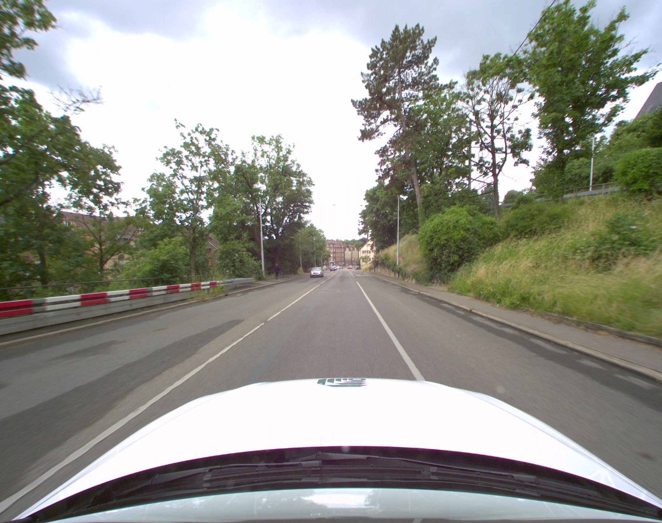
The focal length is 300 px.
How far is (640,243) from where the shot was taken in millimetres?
10436

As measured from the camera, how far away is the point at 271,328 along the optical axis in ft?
23.8

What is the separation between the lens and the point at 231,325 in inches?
311

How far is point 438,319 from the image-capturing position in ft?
27.4

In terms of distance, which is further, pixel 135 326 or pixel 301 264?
pixel 301 264

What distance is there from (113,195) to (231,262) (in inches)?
355

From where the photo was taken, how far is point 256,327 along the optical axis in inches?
293

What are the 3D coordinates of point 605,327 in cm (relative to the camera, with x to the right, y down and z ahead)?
(590, 141, 624)

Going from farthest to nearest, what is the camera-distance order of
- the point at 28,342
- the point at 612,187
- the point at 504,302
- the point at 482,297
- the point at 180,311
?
the point at 612,187 > the point at 482,297 > the point at 180,311 > the point at 504,302 > the point at 28,342

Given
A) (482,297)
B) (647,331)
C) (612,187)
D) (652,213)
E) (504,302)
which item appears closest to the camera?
(647,331)

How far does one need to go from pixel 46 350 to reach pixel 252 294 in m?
11.5

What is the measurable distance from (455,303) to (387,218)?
39.6m

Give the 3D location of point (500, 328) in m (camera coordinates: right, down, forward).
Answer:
(4.06, 1.59, 7.01)

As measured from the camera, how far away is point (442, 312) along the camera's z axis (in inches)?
375

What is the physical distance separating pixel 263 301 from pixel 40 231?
15.3 m

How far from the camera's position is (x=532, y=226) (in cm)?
1780

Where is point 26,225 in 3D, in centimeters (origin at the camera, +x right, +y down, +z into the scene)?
(-1803, -209, 1812)

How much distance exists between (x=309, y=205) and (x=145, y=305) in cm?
3144

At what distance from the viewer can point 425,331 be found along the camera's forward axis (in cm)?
678

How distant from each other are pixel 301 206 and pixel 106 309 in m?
34.2

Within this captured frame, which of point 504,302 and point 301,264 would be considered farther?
point 301,264

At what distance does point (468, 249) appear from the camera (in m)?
18.5
